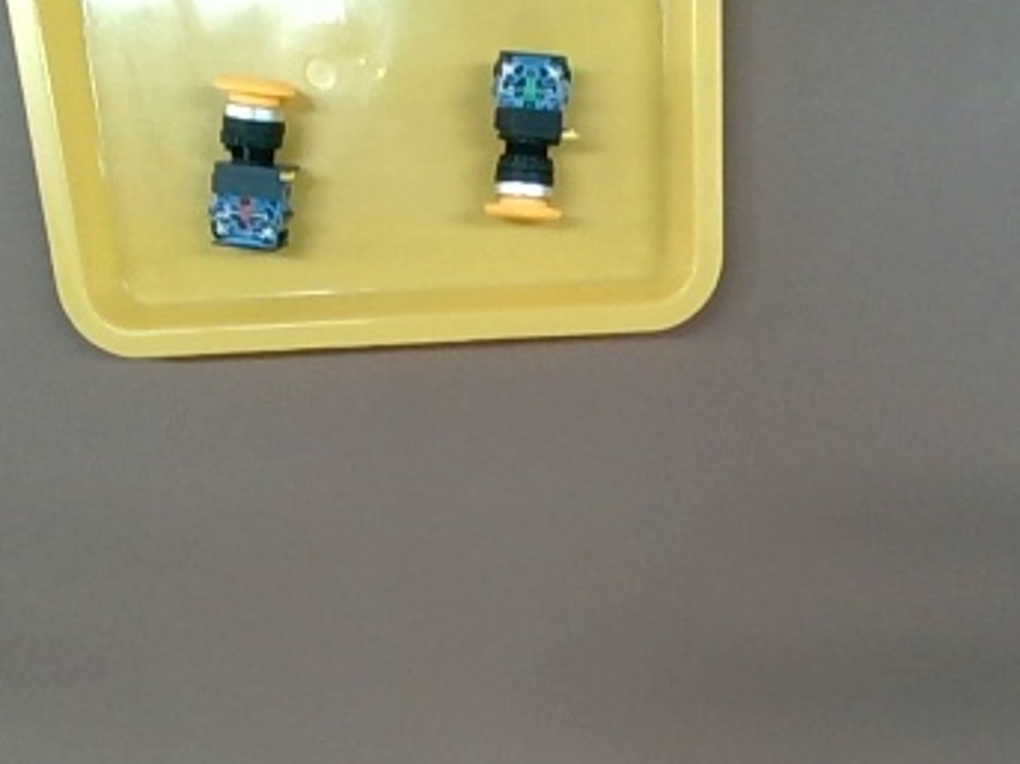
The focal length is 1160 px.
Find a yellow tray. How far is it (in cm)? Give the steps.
Position in the image: (373, 316)
Edge pixels: (24, 98), (720, 92)
Apparent span = sqrt((720 - 24)**2 + (98 - 92)**2) = 696 px
Physical span ~ 33.6 cm
Distance from the camera = focal length * physical span / apparent span = 1160 * 33.6 / 696 = 56.0 cm
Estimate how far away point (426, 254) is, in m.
0.60
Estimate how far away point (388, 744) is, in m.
0.69
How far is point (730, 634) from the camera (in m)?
0.67
